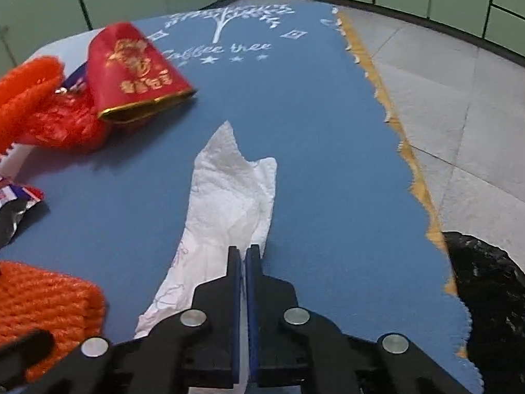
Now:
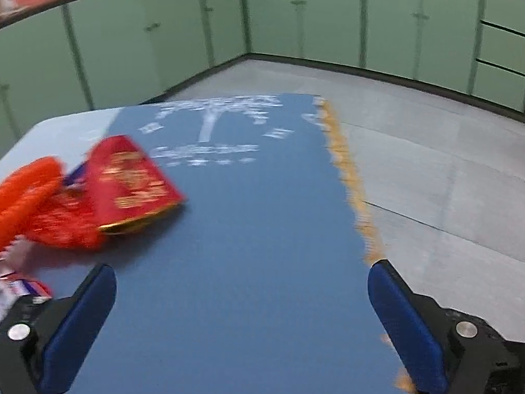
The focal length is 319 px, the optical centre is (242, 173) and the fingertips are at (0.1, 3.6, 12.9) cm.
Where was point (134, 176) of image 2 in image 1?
[139, 63]
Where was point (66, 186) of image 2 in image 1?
[64, 88]
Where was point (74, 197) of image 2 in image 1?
[72, 96]
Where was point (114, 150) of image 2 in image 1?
[119, 36]
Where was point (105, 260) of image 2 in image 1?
[103, 157]
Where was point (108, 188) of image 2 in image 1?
[110, 74]
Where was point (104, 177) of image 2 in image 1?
[107, 62]
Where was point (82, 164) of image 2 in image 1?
[82, 66]
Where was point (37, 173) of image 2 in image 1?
[33, 72]
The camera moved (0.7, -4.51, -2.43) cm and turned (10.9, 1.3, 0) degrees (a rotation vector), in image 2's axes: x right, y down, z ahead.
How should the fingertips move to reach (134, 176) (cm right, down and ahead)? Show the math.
In image 1: (139, 63)
Lens distortion: too large to triangulate
Depth ≈ 27.4 cm
Right of the camera ≈ -9.6 cm
Down from the camera ≈ 0.3 cm
From the fingertips = (right, down, depth) − fingertips = (-9.6, 0.3, 27.4) − (0.1, 3.6, 12.9) = (-9.7, -3.3, 14.5) cm
Between the fingers? no
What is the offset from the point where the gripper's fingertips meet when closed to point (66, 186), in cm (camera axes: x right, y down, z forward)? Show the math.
In image 1: (64, 88)
Lens distortion: too large to triangulate
Depth ≈ 30.1 cm
Right of the camera ≈ -18.6 cm
Down from the camera ≈ 1.3 cm
From the fingertips = (right, down, depth) − fingertips = (-18.6, 1.3, 30.1) − (0.1, 3.6, 12.9) = (-18.7, -2.3, 17.2) cm
Between the fingers? no
